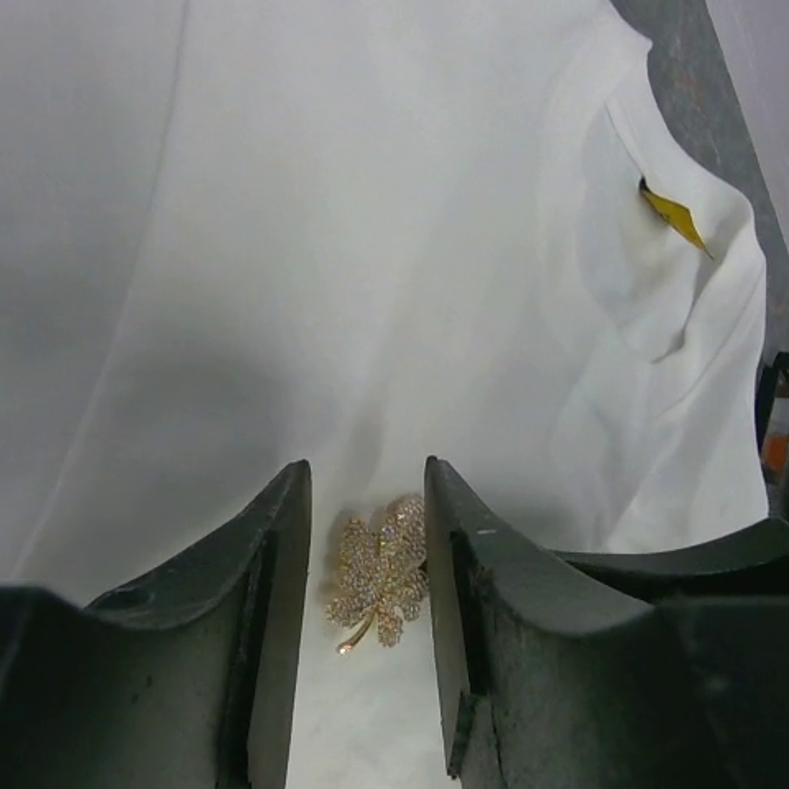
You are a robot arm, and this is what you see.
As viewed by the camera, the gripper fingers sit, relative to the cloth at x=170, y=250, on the right.
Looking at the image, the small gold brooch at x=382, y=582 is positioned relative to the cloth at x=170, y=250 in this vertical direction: down.
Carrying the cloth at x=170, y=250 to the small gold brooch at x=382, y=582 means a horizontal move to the right in the frame.
